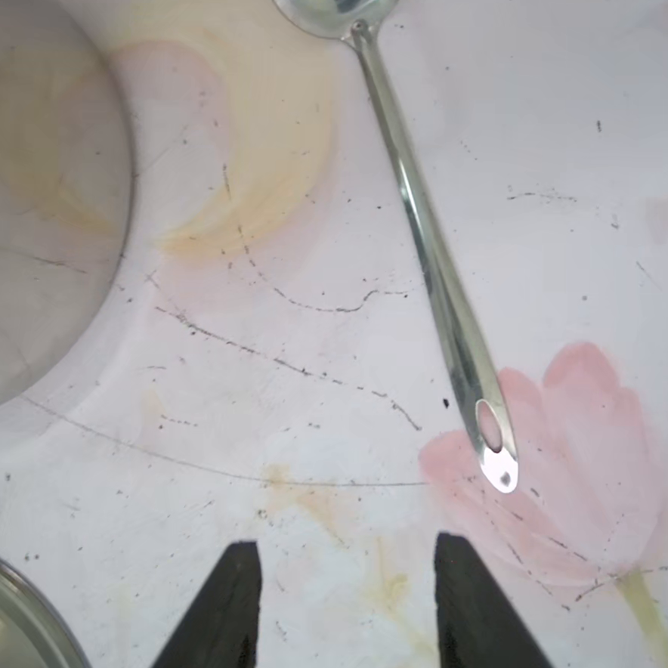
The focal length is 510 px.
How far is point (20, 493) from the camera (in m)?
0.291
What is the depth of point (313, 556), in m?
0.257
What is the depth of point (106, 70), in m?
0.287
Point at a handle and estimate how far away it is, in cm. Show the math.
Location: (462, 338)
Edges: (361, 21), (508, 492)
Apparent size = √((508 - 361)² + (492 - 21)²) = 493 px
True size ≈ 23.1 cm
Distance from the camera = focal length × true size / apparent size = 510 × 23.1 / 493 = 23.9 cm
